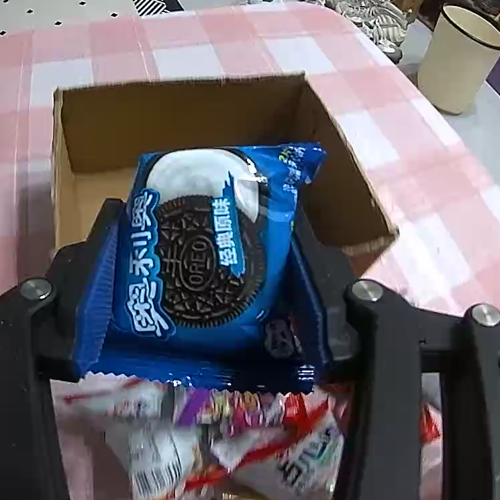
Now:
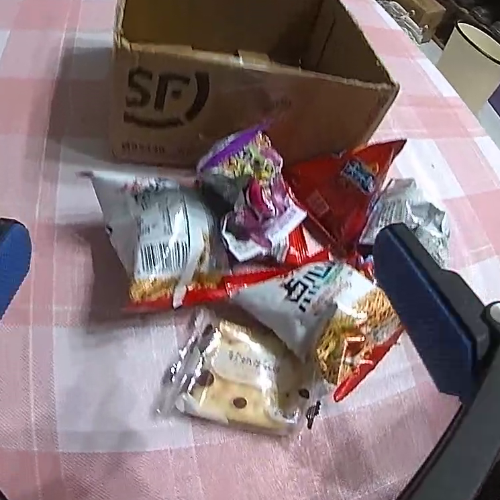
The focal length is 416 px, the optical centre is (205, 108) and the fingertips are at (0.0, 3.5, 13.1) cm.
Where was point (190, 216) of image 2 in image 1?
[176, 439]
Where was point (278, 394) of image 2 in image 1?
out of view
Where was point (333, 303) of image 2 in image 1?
[325, 489]
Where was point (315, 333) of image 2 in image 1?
out of view
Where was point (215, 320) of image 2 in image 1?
[219, 493]
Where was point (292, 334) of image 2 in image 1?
out of view
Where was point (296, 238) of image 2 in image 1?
[293, 399]
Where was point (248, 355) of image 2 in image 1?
out of view
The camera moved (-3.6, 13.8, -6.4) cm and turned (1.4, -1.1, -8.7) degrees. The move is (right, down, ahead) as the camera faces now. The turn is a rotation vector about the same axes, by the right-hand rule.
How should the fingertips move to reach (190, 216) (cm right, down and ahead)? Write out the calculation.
In image 1: (176, 439)
Lens distortion: too large to triangulate
Estimated depth ≈ 25.8 cm
Right of the camera ≈ -1.0 cm
Down from the camera ≈ 6.9 cm
From the fingertips = (right, down, depth) − fingertips = (-1.0, 6.9, 25.8) − (0.0, 3.5, 13.1) = (-1.0, 3.4, 12.7) cm
Is that point where the fingertips would close? no
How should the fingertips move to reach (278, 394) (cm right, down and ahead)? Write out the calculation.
In image 1: out of view, so can't triangulate
Estimated depth ≈ 22.6 cm
Right of the camera ≈ 4.9 cm
Down from the camera ≈ 19.2 cm
From the fingertips = (right, down, depth) − fingertips = (4.9, 19.2, 22.6) − (0.0, 3.5, 13.1) = (4.9, 15.7, 9.5) cm
Is that point where the fingertips would close? no
